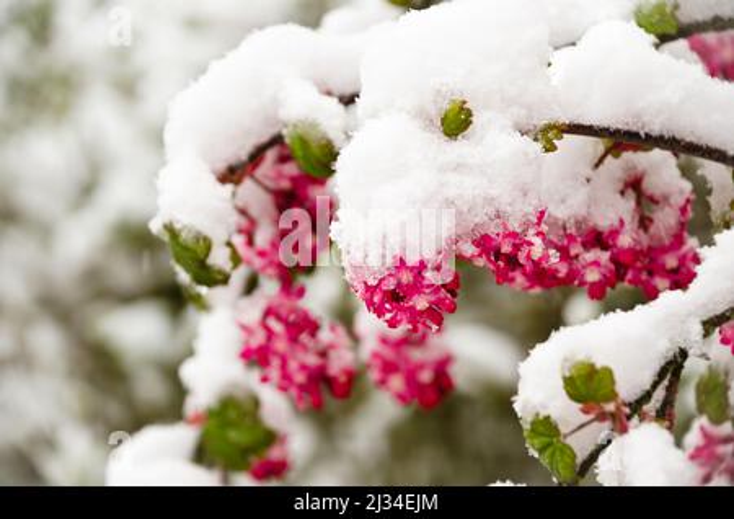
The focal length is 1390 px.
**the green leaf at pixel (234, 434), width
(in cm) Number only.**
2.1

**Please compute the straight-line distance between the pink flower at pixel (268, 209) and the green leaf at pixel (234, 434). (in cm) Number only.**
7.8

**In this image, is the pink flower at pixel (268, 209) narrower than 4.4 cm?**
Yes.

